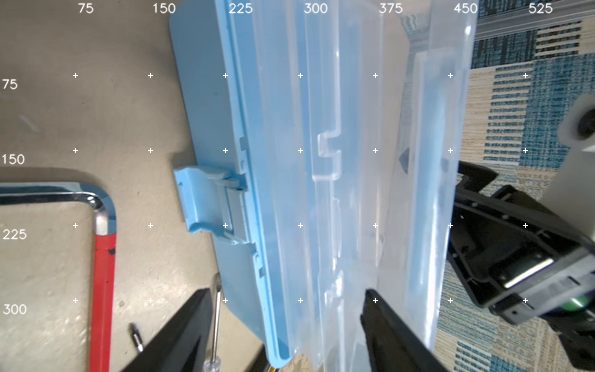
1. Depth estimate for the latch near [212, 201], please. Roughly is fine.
Estimated at 154 mm.
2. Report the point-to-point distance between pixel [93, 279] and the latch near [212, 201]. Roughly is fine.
The distance is about 80 mm.
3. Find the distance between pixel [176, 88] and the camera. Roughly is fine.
About 155 mm.
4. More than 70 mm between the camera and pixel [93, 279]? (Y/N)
Y.
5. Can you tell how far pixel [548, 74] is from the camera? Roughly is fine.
Its depth is about 499 mm.
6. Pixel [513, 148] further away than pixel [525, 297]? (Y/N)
Y.
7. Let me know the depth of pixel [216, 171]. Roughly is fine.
Somewhere near 139 mm.
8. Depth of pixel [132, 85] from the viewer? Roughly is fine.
The depth is 135 mm.
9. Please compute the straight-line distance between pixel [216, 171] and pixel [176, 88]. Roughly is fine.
Around 69 mm, point to point.
